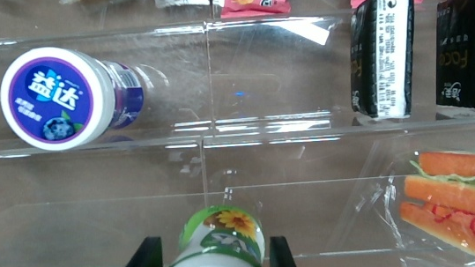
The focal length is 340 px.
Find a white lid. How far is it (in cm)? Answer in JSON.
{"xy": [91, 84], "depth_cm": 17.5}
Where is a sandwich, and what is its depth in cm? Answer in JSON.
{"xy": [463, 194], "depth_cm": 16.5}
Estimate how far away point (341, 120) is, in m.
0.343
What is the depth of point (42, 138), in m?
0.180
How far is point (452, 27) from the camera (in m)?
0.220
